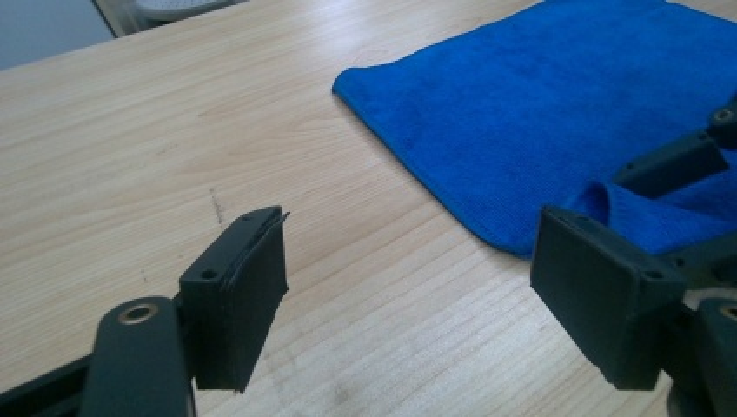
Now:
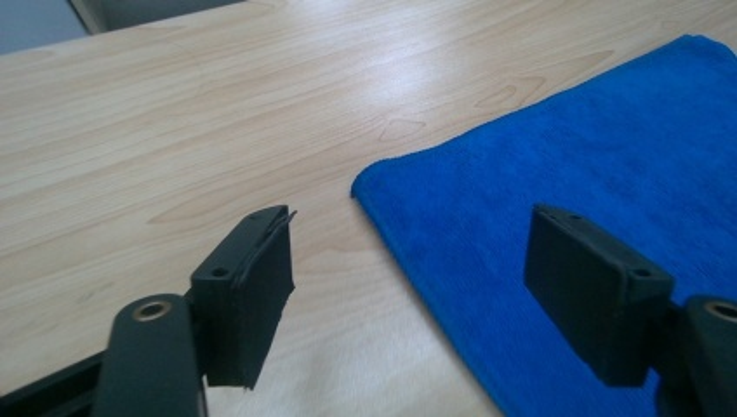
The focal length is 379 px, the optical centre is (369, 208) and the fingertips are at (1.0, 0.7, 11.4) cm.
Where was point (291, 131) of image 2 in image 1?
[292, 63]
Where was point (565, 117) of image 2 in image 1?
[492, 36]
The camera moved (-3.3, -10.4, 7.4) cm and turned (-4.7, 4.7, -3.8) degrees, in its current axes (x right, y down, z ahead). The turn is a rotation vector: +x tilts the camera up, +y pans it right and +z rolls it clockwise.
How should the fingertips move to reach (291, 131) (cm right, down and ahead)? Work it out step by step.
Same point in image 1: (292, 63)
Lens distortion: small
Corrected for the turn = (292, 63) rotated by (4.7, -4.7, 3.8) degrees = (267, 17)
Shift in y = 17 − 131 = -114 px
Pixels from centre = 17 − 208 = -191 px
Depth = (focal length × move down − pixels from centre × move ahead) ÷ shift = (379 × (-10.4) − (-191) × 7.4) ÷ (-114) = (-3941.6 − (-1413.4)) ÷ (-114) = -2528.2 ÷ (-114) = 22.2 cm
Right of the camera = (x − centre x) × depth ÷ focal length = (291 − 369) × 22.2 ÷ 379 = -4.6 cm
Down from the camera = (y − centre y) × depth ÷ focal length = (131 − 208) × 22.2 ÷ 379 = -4.5 cm
From the fingertips = (right, down, depth) − fingertips = (-4.6, -4.5, 22.2) − (1.0, 0.7, 11.4) = (-5.6, -5.2, 10.8) cm
Between the fingers? no
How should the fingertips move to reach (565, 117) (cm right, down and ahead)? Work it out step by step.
Same point in image 1: (492, 36)
Lens distortion: small
Corrected for the turn = (492, 36) rotated by (4.7, -4.7, 3.8) degrees = (475, 10)
Shift in y = 10 − 117 = -107 px
Pixels from centre = 10 − 208 = -198 px
Depth = (focal length × move down − pixels from centre × move ahead) ÷ shift = (379 × (-10.4) − (-198) × 7.4) ÷ (-107) = (-3941.6 − (-1465.2)) ÷ (-107) = -2476.4 ÷ (-107) = 23.1 cm
Right of the camera ≈ 12.1 cm
Down from the camera ≈ -5.6 cm
From the fingertips = (right, down, depth) − fingertips = (12.1, -5.6, 23.1) − (1.0, 0.7, 11.4) = (11.1, -6.3, 11.7) cm
Between the fingers? no
